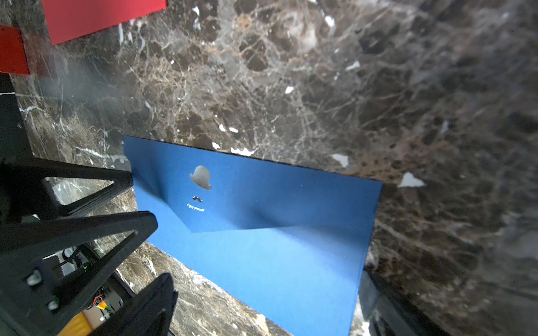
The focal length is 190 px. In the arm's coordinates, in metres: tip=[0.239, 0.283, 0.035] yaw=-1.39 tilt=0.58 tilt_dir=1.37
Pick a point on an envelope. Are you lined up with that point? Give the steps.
Envelope: at (262, 232)
Going straight down, the gripper lands at: (288, 252)
Gap right in the image ≈ -0.018 m
Gap up in the image ≈ 0.006 m
Image right, in the arm's axes = (cos(yaw), sin(yaw)) = (cos(-1.39), sin(-1.39)) = (0.180, -0.984)
Image up, in the arm's axes = (-sin(yaw), cos(yaw)) = (0.984, 0.180)
Move = gap right × image right + gap up × image up = -0.018 × (0.180, -0.984) + 0.006 × (0.984, 0.180) = (0.003, 0.019) m
New position = tip + move = (0.239, 0.283) + (0.003, 0.019) = (0.242, 0.302) m
Length of the move = √(0.003² + 0.019²) = 0.019 m
Lined up (within 0.02 m)? 0.019 < 0.02, so yes
